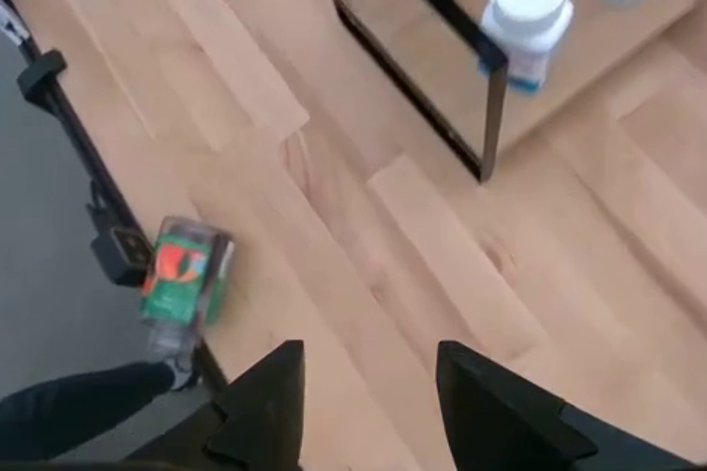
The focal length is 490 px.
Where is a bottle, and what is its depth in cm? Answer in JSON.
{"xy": [185, 287], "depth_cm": 38.9}
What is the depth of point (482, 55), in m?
0.227
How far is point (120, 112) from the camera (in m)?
0.501
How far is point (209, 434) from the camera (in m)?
0.064
